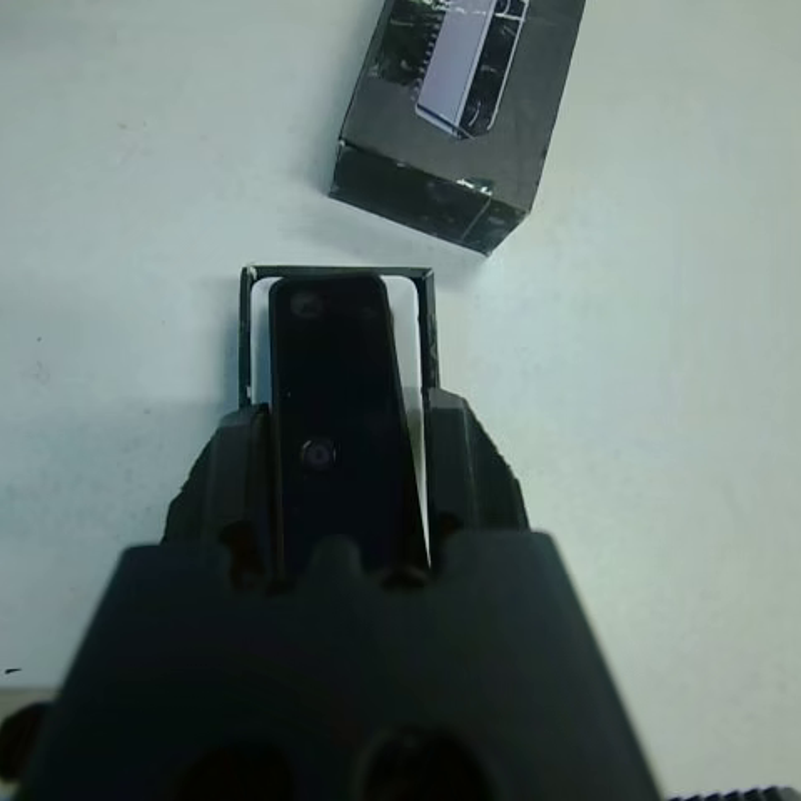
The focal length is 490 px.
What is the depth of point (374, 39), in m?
0.137
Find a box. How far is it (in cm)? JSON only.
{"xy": [443, 142], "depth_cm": 13.6}
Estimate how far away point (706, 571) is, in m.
0.159
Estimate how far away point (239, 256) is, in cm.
14.8
